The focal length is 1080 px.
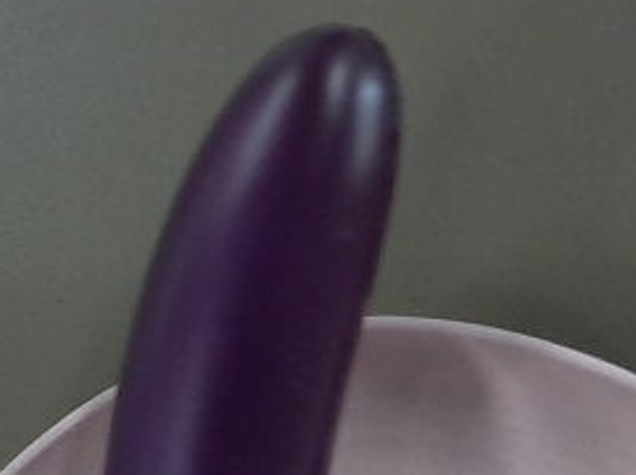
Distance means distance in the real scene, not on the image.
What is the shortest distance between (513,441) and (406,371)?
0.03 meters

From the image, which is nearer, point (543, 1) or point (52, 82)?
point (543, 1)

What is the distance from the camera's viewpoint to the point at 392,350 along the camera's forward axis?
0.22 metres

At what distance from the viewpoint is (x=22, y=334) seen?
0.891ft

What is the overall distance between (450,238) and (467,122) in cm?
2.8

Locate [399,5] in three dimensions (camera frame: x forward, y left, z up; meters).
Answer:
(0.268, -0.020, 0.058)

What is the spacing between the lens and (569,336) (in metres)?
0.24

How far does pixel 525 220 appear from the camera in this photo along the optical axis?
0.25 metres

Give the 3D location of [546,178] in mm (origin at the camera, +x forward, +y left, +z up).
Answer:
(250, -51, 14)

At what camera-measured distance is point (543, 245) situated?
24.7cm

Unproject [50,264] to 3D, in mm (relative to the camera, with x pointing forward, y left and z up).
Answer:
(274, 68, -7)

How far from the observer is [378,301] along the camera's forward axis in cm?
25.2

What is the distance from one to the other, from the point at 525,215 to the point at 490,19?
49mm

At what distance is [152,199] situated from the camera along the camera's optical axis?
27.2 centimetres

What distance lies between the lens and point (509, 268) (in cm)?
24.7

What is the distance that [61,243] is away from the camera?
0.28 meters

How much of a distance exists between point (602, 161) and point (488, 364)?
0.198 ft

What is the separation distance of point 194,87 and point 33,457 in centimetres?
10.3

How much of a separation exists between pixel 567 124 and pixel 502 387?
6.8 centimetres
